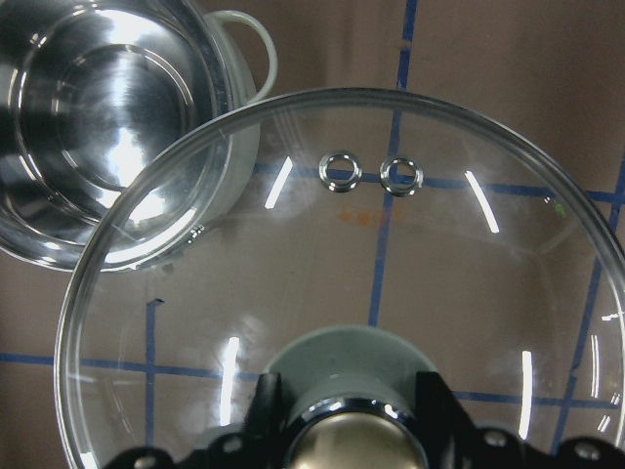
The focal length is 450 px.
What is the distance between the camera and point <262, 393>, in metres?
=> Around 0.140 m
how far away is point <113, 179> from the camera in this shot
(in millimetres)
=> Around 430 mm
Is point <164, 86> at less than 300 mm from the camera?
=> No
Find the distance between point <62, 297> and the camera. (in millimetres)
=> Around 502 mm
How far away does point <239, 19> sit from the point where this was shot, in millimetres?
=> Around 325 mm
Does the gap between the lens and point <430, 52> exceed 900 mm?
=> No
